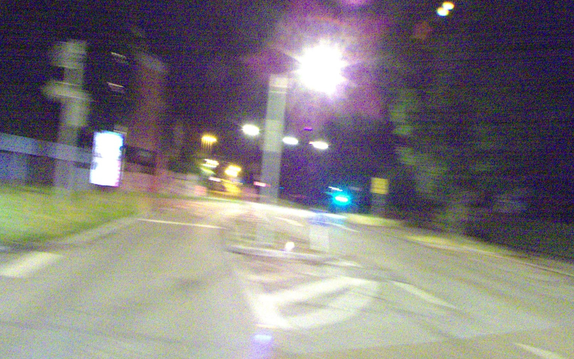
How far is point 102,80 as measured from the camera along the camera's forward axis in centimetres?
1750

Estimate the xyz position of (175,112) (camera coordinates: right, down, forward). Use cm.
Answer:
(-1582, -900, 5306)

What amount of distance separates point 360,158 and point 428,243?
4716cm

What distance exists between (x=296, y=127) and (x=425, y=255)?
6810 centimetres

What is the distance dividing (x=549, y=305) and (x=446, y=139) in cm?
979

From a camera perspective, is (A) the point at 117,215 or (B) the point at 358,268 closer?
(B) the point at 358,268

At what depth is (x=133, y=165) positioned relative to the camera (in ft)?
112

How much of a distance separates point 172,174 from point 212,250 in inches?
1249

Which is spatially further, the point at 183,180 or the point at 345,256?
the point at 183,180

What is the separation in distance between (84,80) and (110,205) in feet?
30.0

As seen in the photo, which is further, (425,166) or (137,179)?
(137,179)

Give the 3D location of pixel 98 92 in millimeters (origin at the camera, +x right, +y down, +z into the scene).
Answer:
(-8750, -3875, 17491)

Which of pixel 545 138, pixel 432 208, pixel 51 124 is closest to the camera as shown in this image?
pixel 545 138

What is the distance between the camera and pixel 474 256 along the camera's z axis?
1293cm

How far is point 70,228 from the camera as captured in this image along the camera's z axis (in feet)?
25.1

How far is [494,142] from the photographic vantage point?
1302 cm

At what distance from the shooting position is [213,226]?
13.5 meters

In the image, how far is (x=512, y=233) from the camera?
17.5m

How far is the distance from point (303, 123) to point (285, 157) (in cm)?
1728

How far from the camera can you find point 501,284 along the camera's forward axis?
8.02 meters

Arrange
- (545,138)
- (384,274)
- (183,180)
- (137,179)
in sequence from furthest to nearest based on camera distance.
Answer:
(183,180)
(137,179)
(545,138)
(384,274)

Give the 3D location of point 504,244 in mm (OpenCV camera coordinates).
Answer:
(10173, 2926, 16998)

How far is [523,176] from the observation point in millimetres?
25906
